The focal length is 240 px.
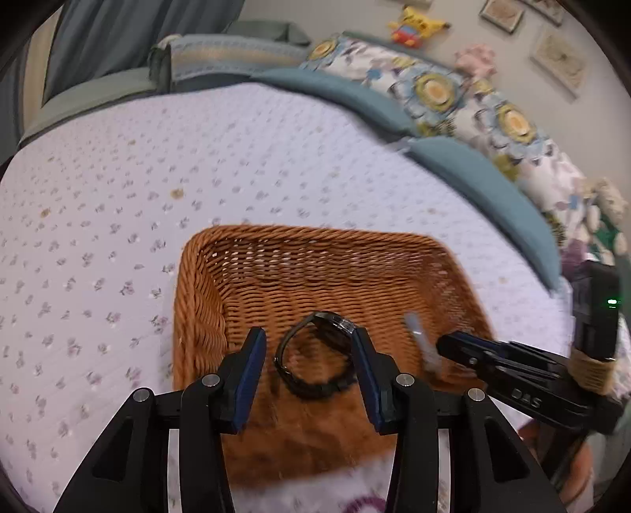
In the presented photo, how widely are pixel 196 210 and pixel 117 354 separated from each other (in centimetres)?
19.4

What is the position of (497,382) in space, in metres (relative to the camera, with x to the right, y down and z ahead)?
(0.120, 0.072, 0.110)

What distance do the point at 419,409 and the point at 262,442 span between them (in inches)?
4.93

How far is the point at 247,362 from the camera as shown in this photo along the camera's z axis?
88 millimetres

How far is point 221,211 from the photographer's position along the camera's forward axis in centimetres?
28.4

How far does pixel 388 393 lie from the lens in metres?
0.073

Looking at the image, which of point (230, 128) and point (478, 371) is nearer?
point (478, 371)

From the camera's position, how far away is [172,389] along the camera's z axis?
15.0 cm

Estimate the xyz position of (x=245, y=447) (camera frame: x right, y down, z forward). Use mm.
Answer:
(-43, 117, 126)

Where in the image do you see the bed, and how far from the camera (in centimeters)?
[118,178], 26.5 centimeters

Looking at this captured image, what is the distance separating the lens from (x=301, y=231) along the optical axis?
0.217 m

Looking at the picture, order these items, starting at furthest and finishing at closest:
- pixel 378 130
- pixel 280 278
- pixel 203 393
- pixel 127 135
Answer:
pixel 378 130, pixel 127 135, pixel 280 278, pixel 203 393

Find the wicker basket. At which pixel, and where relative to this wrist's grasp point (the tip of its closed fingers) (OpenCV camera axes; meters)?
[316, 256], offset (0.005, -0.048, 0.100)

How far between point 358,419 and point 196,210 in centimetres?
28.4

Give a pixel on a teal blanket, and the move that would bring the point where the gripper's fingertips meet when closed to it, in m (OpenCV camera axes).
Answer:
(493, 190), offset (0.507, -0.257, 0.378)

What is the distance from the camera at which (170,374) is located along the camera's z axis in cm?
15.7

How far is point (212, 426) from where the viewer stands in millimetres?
56

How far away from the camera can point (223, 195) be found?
0.302m

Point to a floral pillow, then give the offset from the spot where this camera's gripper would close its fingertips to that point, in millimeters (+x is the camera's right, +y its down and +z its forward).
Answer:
(454, 98), offset (536, -674, 492)

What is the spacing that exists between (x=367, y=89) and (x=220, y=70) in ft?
1.800

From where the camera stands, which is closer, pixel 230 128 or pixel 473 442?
pixel 473 442

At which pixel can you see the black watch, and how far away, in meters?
[313,355], 0.195 meters
